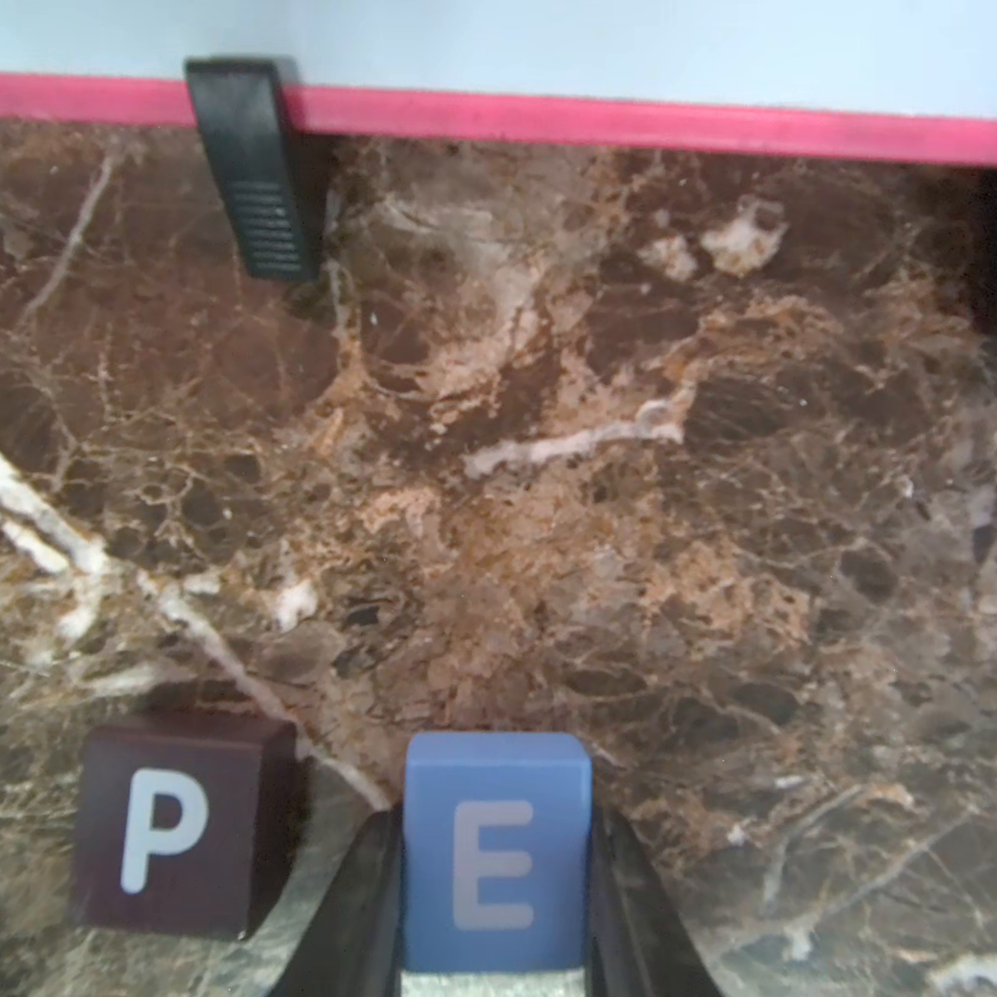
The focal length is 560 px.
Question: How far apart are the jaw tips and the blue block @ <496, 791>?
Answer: 0.6 in

